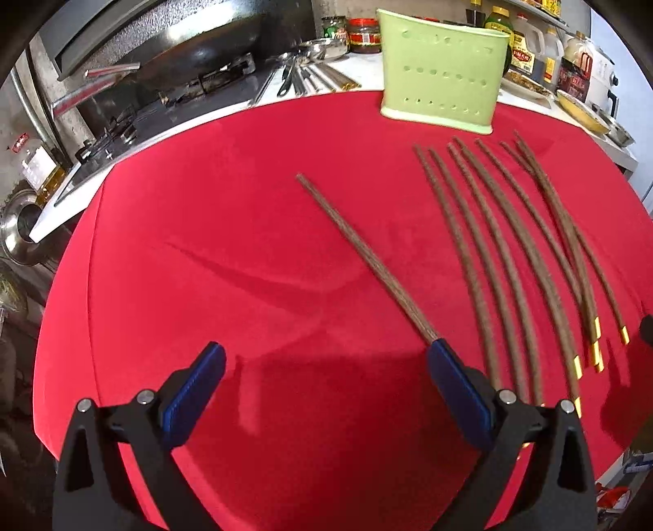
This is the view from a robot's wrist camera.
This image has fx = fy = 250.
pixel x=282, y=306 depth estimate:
14.8 cm
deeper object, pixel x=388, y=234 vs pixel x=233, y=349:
pixel x=388, y=234
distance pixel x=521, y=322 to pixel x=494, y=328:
2.1 cm
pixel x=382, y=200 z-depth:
17.9 cm
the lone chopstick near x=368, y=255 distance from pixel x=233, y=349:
10.2 cm
